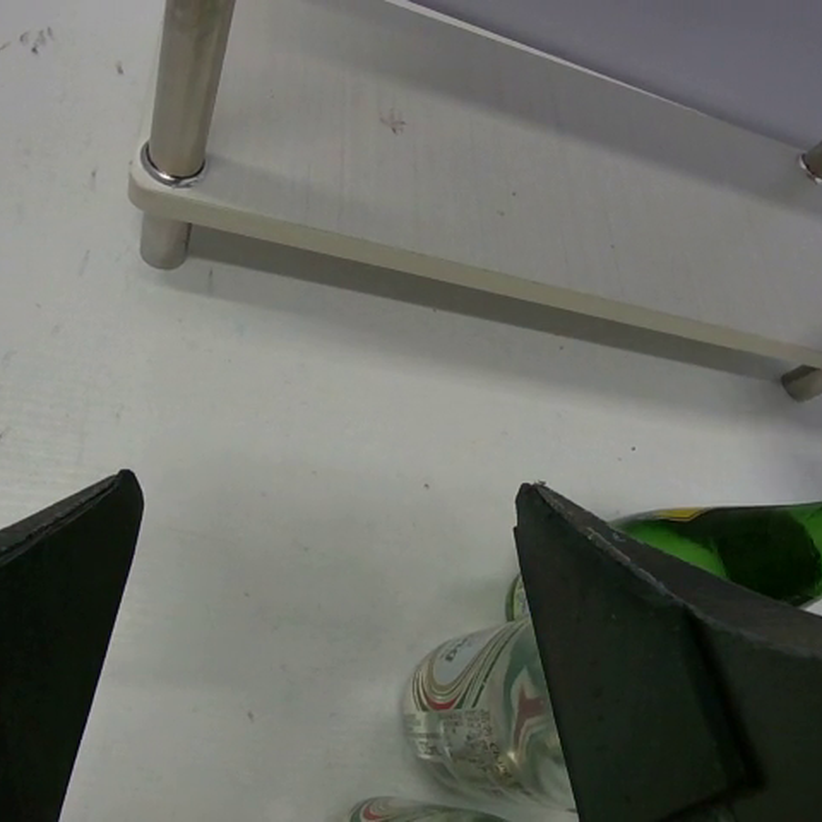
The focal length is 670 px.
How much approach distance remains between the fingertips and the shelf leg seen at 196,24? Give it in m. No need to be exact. Approx. 0.18 metres.
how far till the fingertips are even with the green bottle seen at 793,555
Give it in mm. Approx. 23 millimetres.
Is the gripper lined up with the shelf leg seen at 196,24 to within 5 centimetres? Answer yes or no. No.
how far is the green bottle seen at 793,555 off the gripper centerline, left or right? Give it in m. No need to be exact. Right by 0.15 metres.
